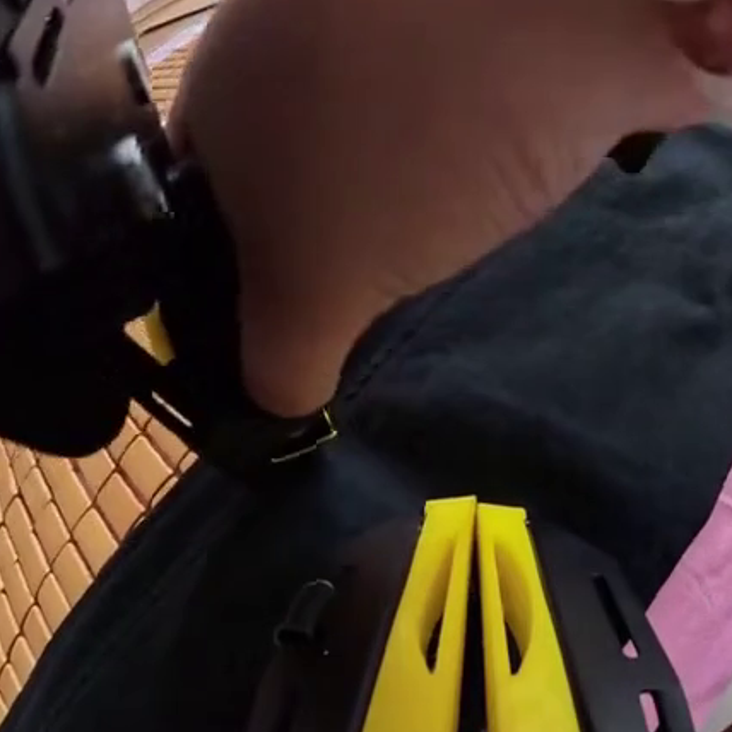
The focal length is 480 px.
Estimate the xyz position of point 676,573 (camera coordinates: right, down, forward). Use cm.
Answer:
(13.5, 8.6, 16.5)

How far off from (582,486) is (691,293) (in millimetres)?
121

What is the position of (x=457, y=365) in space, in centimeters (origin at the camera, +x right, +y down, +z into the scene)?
(4.3, -0.1, 22.7)

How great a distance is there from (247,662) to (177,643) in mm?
43

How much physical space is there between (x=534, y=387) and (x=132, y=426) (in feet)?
0.855

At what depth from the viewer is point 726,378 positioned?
183 millimetres

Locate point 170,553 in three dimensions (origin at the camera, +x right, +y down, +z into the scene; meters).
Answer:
(-0.106, 0.090, 0.232)

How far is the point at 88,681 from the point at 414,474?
0.214 meters

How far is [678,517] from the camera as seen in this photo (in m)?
0.165

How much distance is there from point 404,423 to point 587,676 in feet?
0.540

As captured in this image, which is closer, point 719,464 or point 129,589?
point 719,464

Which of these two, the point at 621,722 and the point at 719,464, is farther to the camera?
the point at 719,464

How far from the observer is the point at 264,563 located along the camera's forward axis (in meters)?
0.208

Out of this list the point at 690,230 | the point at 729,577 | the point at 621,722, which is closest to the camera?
the point at 621,722

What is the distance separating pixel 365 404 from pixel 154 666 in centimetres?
16.8

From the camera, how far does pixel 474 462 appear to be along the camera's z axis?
20.1 cm

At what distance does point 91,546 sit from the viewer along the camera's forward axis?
0.918 ft

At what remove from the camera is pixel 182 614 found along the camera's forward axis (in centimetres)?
20.9

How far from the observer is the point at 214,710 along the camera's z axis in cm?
17.8

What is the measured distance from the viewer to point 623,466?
0.177 m

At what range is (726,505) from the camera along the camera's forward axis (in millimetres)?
172

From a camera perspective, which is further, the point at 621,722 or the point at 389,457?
the point at 389,457

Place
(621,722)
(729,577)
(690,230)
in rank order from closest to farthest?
(621,722) < (729,577) < (690,230)
